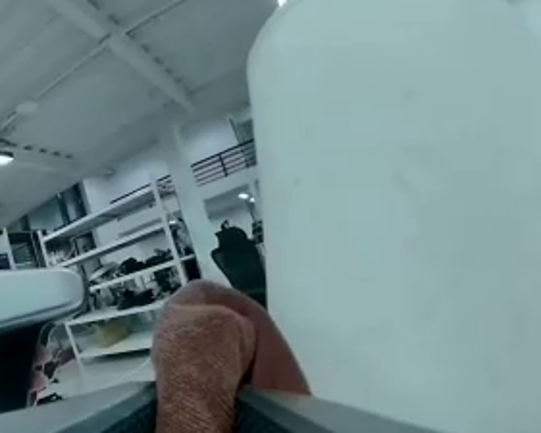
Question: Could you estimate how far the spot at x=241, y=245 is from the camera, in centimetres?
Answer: 255.5

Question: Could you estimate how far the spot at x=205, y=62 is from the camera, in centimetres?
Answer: 283.7

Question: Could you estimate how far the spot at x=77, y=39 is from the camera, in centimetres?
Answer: 178.6

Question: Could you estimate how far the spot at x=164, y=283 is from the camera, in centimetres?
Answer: 329.8

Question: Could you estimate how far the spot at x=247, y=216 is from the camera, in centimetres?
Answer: 789.2

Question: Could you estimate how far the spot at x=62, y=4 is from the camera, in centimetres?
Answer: 127.0

